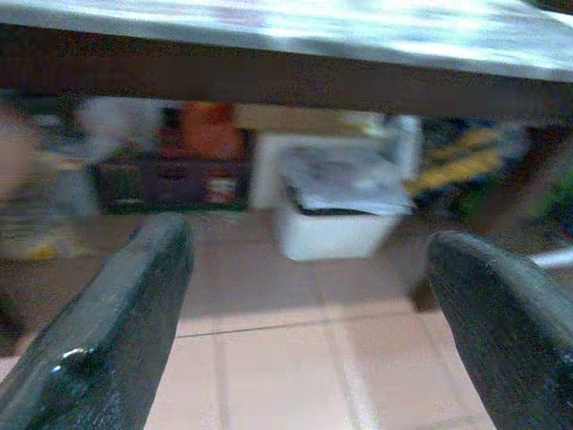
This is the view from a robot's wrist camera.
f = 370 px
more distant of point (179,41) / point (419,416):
Point (419,416)
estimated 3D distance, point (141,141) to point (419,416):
0.971 m
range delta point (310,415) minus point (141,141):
-0.200 m
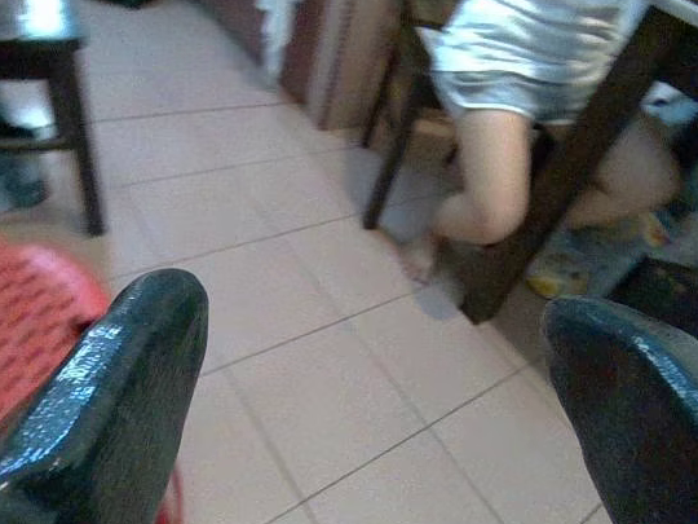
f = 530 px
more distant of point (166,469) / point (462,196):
Point (462,196)
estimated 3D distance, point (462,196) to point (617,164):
0.297 m
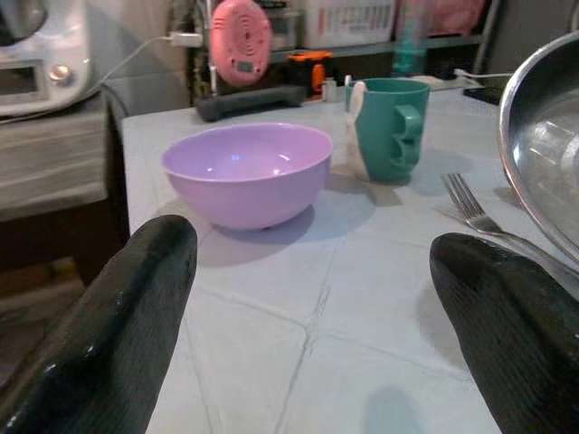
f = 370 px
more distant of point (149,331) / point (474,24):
Point (474,24)
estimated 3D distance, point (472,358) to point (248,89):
0.688 m
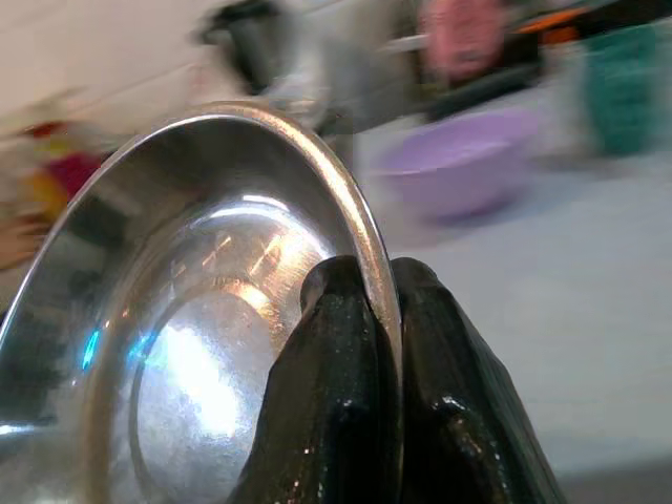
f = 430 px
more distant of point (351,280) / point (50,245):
Point (50,245)
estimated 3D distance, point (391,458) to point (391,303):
0.024 m
